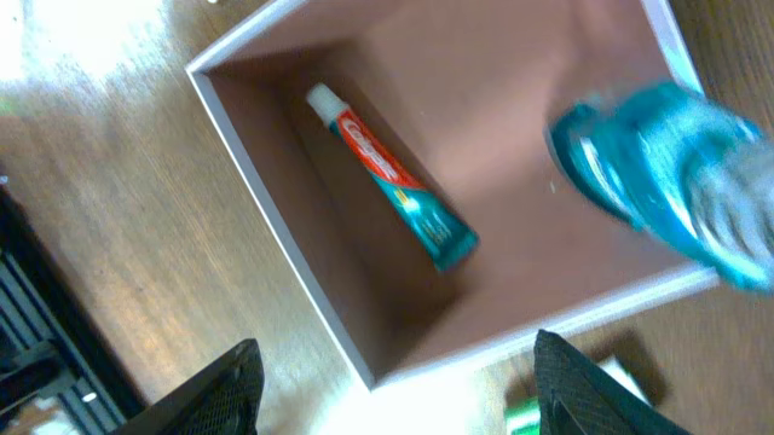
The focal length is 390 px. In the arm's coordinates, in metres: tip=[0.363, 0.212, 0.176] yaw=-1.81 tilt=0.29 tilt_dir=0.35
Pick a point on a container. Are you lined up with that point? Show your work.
Container: at (455, 71)
Going straight down, the gripper lands at: (426, 221)
Error right in the image ≈ 0.015 m
Error up in the image ≈ 0.097 m
Image right, in the arm's axes = (cos(yaw), sin(yaw)) = (cos(-1.81), sin(-1.81)) = (-0.237, -0.972)
Image up, in the arm's axes = (-sin(yaw), cos(yaw)) = (0.972, -0.237)
Move = error right × image right + error up × image up = 0.015 × (-0.237, -0.972) + 0.097 × (0.972, -0.237) = (0.091, -0.038) m
New position = tip + move = (0.363, 0.212) + (0.091, -0.038) = (0.454, 0.174) m
Distance to move = √(0.091² + (-0.038)²) = 0.099 m
Lined up (within 0.02 m)? 0.099 ≥ 0.02, so no
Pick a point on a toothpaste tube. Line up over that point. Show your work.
Toothpaste tube: at (448, 237)
Going straight down, the gripper lands at: (426, 221)
Error right in the image ≈ 0.014 m
Error up in the image ≈ -0.011 m
Image right, in the arm's axes = (cos(yaw), sin(yaw)) = (cos(-1.81), sin(-1.81)) = (-0.237, -0.972)
Image up, in the arm's axes = (-sin(yaw), cos(yaw)) = (0.972, -0.237)
Move = error right × image right + error up × image up = 0.014 × (-0.237, -0.972) + (-0.011) × (0.972, -0.237) = (-0.014, -0.011) m
New position = tip + move = (0.363, 0.212) + (-0.014, -0.011) = (0.349, 0.201) m
Distance to move = √((-0.014)² + (-0.011)²) = 0.018 m
Lined up before moving (within 0.02 m)? 0.018 < 0.02, so yes
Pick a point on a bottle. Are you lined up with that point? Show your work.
Bottle: at (659, 155)
Going straight down, the gripper lands at: (426, 221)
Error right in the image ≈ 0.080 m
Error up in the image ≈ 0.049 m
Image right, in the arm's axes = (cos(yaw), sin(yaw)) = (cos(-1.81), sin(-1.81)) = (-0.237, -0.972)
Image up, in the arm's axes = (-sin(yaw), cos(yaw)) = (0.972, -0.237)
Move = error right × image right + error up × image up = 0.080 × (-0.237, -0.972) + 0.049 × (0.972, -0.237) = (0.029, -0.089) m
New position = tip + move = (0.363, 0.212) + (0.029, -0.089) = (0.392, 0.123) m
Distance to move = √(0.029² + (-0.089)²) = 0.094 m
Lined up (within 0.02 m)? 0.094 ≥ 0.02, so no
